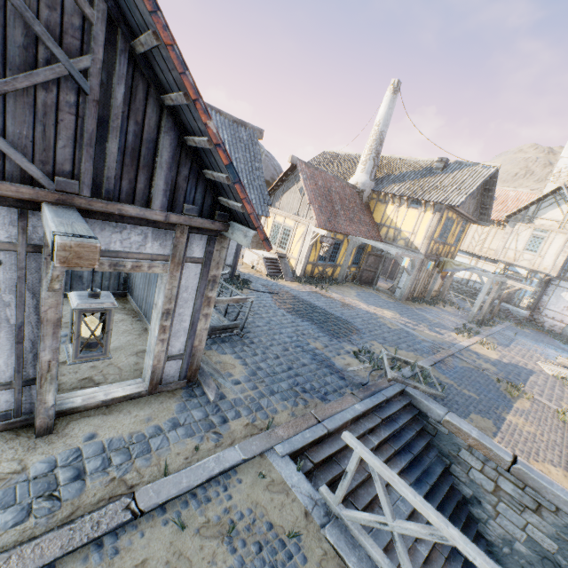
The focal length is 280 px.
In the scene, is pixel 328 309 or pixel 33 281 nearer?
pixel 33 281

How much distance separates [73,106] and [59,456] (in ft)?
13.0

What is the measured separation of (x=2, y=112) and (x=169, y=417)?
4.18m

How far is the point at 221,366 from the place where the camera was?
610 cm

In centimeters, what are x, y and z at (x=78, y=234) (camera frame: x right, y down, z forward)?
(-153, -37, 211)

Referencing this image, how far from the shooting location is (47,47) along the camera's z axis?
2.45 m

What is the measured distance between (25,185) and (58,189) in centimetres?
24

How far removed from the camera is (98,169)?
302cm

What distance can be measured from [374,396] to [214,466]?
13.5ft

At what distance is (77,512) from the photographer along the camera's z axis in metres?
3.02

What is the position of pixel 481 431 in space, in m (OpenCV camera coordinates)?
(4.55, 3.40, 6.54)

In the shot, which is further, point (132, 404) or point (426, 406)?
point (426, 406)

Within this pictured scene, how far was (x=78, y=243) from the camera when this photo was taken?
1997 mm

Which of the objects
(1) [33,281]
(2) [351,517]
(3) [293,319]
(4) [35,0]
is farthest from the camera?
(3) [293,319]

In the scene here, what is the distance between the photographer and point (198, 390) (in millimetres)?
5250

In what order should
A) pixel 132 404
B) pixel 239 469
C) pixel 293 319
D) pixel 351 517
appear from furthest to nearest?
pixel 293 319
pixel 132 404
pixel 239 469
pixel 351 517

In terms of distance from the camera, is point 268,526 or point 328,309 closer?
point 268,526

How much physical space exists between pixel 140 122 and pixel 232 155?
7729 mm

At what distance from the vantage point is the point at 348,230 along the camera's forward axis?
1545cm

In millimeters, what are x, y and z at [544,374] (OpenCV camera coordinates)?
(10641, 3716, 11602)

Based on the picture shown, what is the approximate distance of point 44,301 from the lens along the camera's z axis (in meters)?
3.12

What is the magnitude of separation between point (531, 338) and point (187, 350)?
21.1 meters

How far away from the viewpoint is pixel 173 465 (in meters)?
3.79
